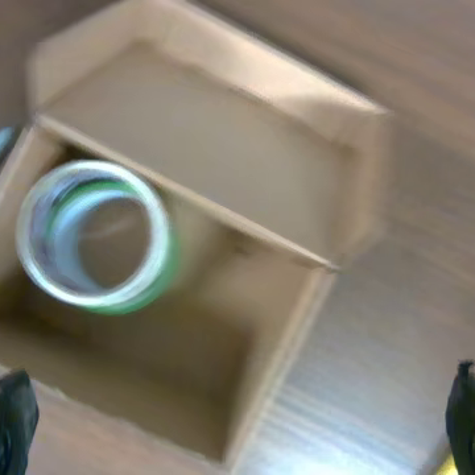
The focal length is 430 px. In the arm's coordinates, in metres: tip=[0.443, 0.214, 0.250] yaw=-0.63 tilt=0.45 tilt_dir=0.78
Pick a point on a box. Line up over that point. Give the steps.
Box: at (165, 96)
Spot straight below the gripper: (219, 282)
Gap right in the picture ≈ -0.040 m
Gap up in the picture ≈ 0.132 m
Picture right, in the arm's axes = (cos(yaw), sin(yaw)) = (cos(-0.63), sin(-0.63)) = (0.808, -0.589)
Picture up, in the arm's axes = (-sin(yaw), cos(yaw)) = (0.589, 0.808)
Move = gap right * picture right + gap up * picture up = -0.040 * (0.808, -0.589) + 0.132 * (0.589, 0.808) = (0.045, 0.130) m
New position = tip + move = (0.443, 0.214) + (0.045, 0.130) = (0.488, 0.344) m
Distance to move = sqrt(0.045^2 + 0.130^2) = 0.138 m
Lined up to begin with (within 0.02 m)? 0.138 >= 0.02, so no
